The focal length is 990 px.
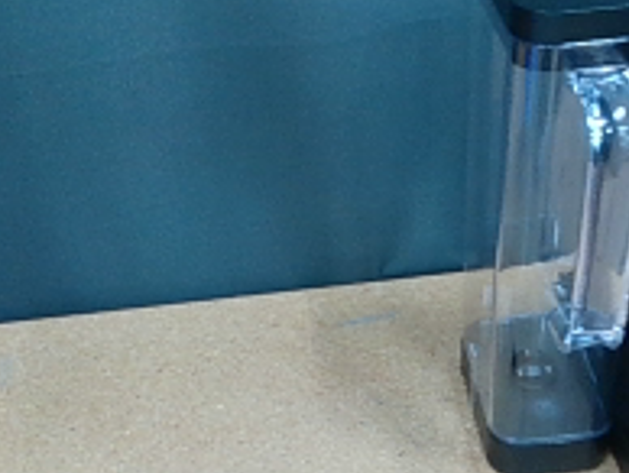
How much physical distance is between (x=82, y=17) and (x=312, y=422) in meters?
0.305

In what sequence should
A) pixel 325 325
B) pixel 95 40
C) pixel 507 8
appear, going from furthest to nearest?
pixel 325 325, pixel 95 40, pixel 507 8

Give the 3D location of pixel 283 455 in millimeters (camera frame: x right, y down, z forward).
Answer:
(-20, 141, 635)

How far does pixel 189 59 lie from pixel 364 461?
293 millimetres

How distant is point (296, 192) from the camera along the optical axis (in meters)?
0.744

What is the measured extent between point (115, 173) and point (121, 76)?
7.5 centimetres

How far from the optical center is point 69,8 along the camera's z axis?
0.656 meters

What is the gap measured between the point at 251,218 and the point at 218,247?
35 millimetres

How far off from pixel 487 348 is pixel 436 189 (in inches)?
8.24

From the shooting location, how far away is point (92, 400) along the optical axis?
68.7 cm

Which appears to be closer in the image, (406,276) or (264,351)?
(264,351)

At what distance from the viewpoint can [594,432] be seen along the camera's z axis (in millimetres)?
593

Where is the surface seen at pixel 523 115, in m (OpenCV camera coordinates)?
(0.097, -0.057, 0.462)

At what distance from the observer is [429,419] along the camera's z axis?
65.1cm

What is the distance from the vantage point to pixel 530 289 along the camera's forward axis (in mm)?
523

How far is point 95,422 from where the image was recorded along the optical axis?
669mm

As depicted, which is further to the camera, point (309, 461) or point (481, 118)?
point (309, 461)

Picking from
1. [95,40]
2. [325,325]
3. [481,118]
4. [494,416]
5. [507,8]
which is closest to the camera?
[507,8]

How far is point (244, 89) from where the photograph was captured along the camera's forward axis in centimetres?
69.7

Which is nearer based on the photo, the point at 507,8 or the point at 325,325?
the point at 507,8

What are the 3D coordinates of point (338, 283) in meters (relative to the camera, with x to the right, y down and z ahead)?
(0.019, 0.038, 0.791)

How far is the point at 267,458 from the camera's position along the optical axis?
2.078 ft
